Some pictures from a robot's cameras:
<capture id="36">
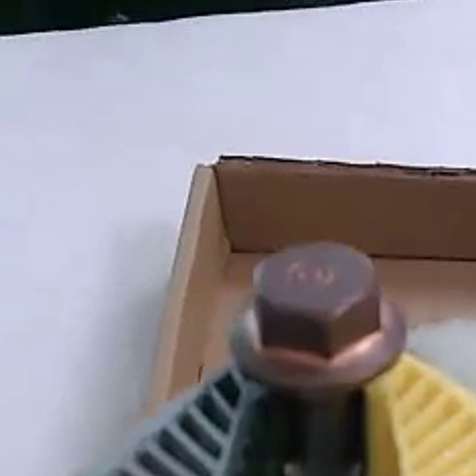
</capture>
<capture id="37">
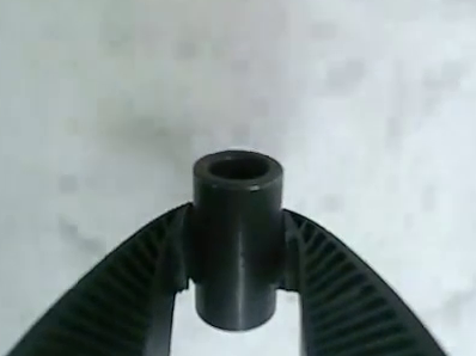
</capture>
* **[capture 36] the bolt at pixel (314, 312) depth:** 115 millimeters
